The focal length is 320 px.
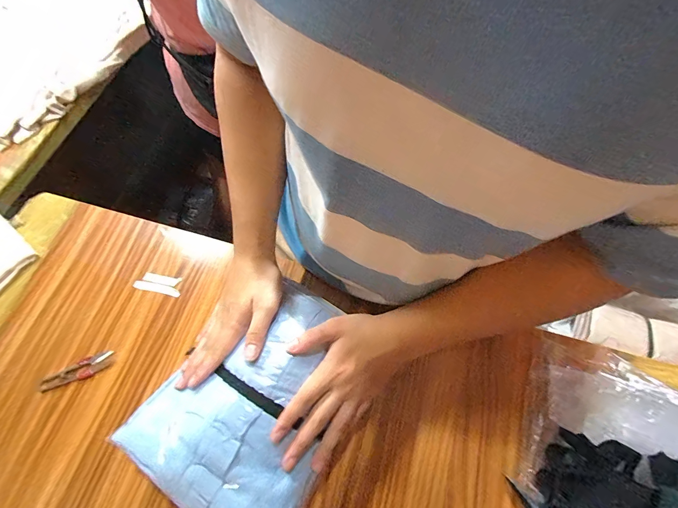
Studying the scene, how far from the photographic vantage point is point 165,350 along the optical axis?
0.471 m

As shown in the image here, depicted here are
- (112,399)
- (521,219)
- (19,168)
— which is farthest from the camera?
(19,168)

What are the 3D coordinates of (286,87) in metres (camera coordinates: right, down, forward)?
(-0.036, -0.114, 0.219)

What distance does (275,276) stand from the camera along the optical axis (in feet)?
1.276

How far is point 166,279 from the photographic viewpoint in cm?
50.8

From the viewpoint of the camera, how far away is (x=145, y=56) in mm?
793

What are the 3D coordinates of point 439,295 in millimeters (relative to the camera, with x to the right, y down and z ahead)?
(113, 47, 358)

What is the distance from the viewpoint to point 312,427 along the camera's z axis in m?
0.352

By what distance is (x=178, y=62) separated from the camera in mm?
606

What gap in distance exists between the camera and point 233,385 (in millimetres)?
371

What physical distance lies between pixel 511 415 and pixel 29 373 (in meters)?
0.681

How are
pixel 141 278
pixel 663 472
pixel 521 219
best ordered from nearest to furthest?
pixel 521 219, pixel 663 472, pixel 141 278

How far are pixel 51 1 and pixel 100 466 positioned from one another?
1.055 m

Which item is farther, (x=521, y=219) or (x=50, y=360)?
(x=50, y=360)

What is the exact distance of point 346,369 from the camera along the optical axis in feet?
1.196

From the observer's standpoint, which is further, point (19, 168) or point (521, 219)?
point (19, 168)

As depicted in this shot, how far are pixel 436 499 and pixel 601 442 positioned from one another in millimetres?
210

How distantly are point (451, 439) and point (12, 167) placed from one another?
88.8 cm

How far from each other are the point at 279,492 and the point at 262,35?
0.401m

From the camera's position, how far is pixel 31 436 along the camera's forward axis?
0.432m

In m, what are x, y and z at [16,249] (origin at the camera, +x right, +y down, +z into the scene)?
(-0.592, -0.008, 0.586)

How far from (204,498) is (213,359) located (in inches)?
5.26

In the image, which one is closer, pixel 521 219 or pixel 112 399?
pixel 521 219
